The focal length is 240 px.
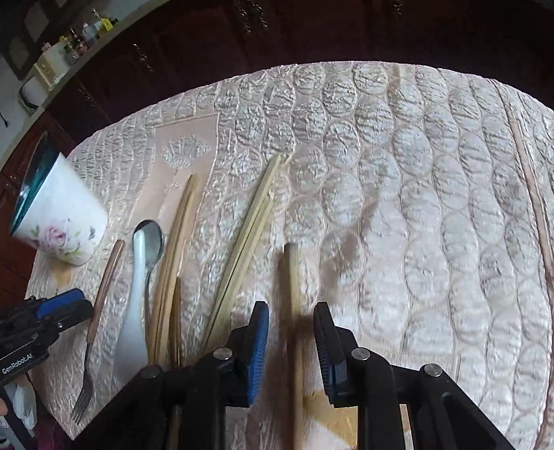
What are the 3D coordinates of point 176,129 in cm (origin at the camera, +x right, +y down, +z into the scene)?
(-11.4, -10.9, 24.3)

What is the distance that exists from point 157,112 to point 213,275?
0.226 m

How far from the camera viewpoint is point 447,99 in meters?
0.149

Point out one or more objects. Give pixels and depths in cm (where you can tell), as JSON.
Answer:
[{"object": "cup", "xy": [63, 220]}, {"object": "pale chopstick", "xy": [293, 282], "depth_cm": 14.6}]

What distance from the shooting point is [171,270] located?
0.174m

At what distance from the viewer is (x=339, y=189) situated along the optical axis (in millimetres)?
172

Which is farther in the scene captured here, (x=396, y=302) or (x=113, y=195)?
(x=113, y=195)

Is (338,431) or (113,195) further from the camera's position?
(113,195)

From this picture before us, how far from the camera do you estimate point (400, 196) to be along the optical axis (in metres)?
0.155

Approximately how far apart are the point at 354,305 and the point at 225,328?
8.2 cm

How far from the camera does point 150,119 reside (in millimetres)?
257

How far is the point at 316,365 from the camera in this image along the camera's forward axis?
116 millimetres

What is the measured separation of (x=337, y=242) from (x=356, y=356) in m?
0.090

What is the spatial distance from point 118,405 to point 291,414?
0.095 meters

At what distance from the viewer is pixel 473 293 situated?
10.8 cm

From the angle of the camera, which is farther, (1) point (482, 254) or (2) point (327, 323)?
(1) point (482, 254)

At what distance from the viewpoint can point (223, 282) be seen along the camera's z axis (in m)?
0.160

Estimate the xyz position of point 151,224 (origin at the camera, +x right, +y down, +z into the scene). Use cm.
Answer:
(-11.5, -0.2, 20.0)
